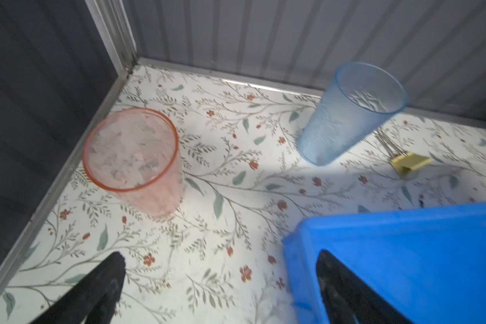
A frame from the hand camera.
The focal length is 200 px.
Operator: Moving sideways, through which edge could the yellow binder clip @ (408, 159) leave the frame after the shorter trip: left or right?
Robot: right
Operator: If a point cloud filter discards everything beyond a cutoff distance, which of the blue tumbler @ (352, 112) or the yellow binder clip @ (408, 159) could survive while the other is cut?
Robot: the blue tumbler
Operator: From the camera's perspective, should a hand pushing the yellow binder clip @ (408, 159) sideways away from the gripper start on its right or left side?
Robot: left
